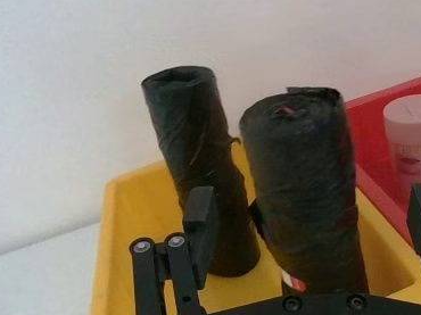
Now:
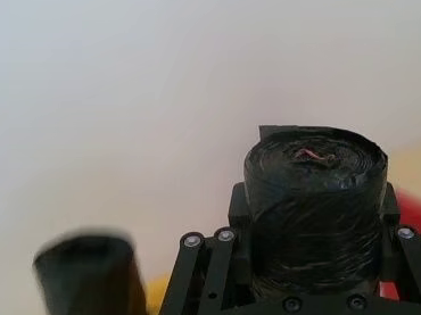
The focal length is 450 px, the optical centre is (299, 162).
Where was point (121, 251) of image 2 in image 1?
[204, 77]
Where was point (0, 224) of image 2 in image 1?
[127, 82]
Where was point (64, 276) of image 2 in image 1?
[160, 93]
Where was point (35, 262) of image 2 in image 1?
[141, 83]
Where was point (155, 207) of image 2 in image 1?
[249, 76]
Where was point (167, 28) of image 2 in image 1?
out of view
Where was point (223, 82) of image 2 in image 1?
out of view
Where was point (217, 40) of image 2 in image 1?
out of view
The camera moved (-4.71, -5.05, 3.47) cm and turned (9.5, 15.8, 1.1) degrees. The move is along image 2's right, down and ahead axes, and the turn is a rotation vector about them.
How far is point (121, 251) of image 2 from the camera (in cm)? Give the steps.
Same point in image 1: (204, 77)
Lens distortion: small
Without the rotation = (204, 77) rotated by (-9.5, -15.8, -1.1) degrees = (64, 151)
Parallax in y = 151 - 251 = -100 px
Pixels from centre = 151 - 162 = -11 px
Depth = (focal length * move down - pixels from centre * move ahead) / parallax = (450 * (-5.05) - (-11) * 3.47) / (-100) = (-2272.5 - (-38.17)) / (-100) = -2234.33 / (-100) = 22.3 cm
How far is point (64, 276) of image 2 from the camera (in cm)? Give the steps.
Same point in image 1: (160, 93)
Lens distortion: small
Without the rotation = (160, 93) rotated by (-9.5, -15.8, -1.1) degrees = (9, 169)
Parallax in y = 169 - 276 = -107 px
Pixels from centre = 169 - 162 = 7 px
Depth = (focal length * move down - pixels from centre * move ahead) / parallax = (450 * (-5.05) - 7 * 3.47) / (-107) = (-2272.5 - 24.29) / (-107) = -2296.79 / (-107) = 21.5 cm
